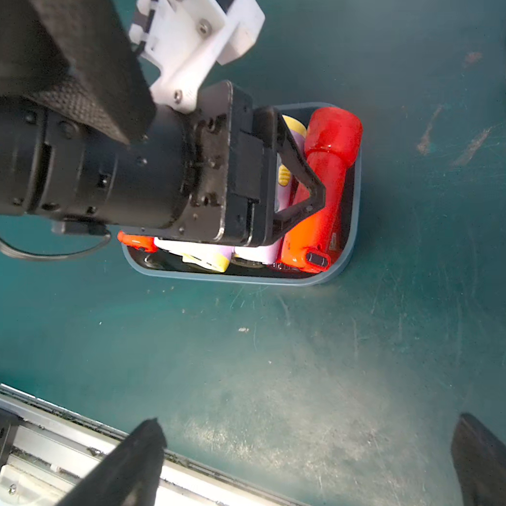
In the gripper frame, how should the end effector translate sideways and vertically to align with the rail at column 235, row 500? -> 5.9cm to the left, 24.2cm down.
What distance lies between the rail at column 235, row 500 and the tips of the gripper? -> Roughly 27.5cm.
